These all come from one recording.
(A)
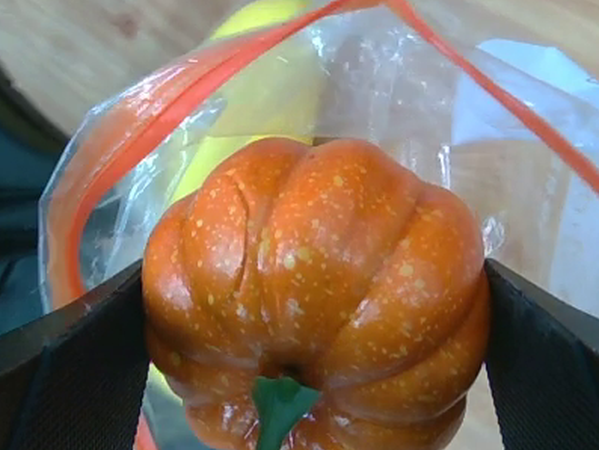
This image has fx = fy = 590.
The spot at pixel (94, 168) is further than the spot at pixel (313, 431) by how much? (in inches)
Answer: 3.3 inches farther.
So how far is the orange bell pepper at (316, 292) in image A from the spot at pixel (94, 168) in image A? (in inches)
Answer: 5.0 inches or so.
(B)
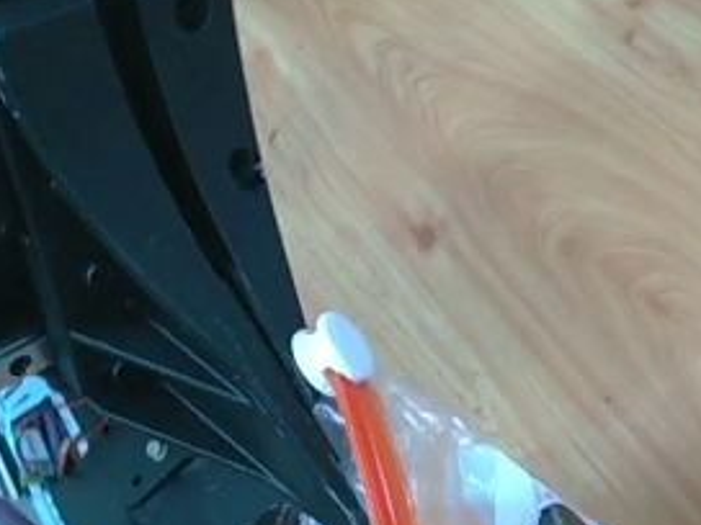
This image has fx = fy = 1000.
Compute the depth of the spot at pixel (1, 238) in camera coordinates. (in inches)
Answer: About 8.3 inches from the camera.
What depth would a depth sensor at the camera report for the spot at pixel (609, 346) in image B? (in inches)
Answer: 17.1 inches or so.
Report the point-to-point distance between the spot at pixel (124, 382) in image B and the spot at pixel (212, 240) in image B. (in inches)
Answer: Estimated: 2.1 inches.
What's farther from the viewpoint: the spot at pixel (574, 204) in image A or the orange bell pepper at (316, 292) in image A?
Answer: That's the spot at pixel (574, 204) in image A.
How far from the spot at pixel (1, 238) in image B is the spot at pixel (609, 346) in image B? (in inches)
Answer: Looks like 11.5 inches.
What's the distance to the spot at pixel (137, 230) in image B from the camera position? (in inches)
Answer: Somewhere near 7.8 inches.
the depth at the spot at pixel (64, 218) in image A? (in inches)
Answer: 8.2 inches.
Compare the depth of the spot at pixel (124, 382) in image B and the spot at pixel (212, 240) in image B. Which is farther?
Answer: The spot at pixel (124, 382) in image B is farther.
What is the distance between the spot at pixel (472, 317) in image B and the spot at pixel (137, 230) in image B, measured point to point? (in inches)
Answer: Roughly 11.6 inches in a straight line.
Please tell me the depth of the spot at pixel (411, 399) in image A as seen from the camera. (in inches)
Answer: Estimated at 4.3 inches.
